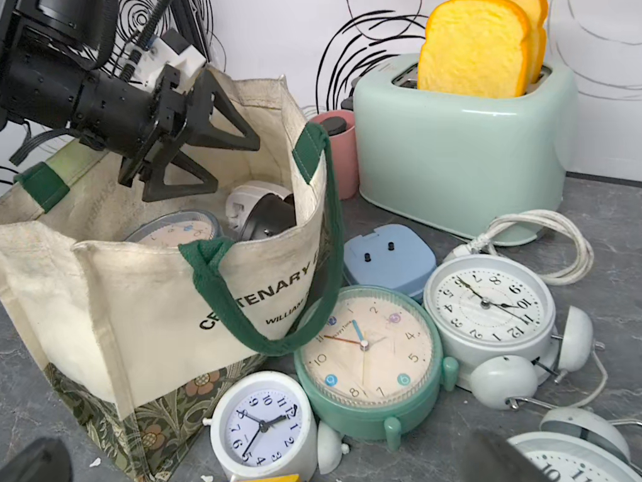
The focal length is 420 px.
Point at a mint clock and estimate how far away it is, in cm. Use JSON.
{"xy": [373, 368], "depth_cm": 35.2}
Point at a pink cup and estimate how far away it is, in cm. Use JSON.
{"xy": [343, 140], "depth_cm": 55.6}
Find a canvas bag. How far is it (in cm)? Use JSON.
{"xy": [142, 327], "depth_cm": 30.5}
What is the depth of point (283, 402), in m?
0.37
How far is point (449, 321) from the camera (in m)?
0.37
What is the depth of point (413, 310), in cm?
37.7
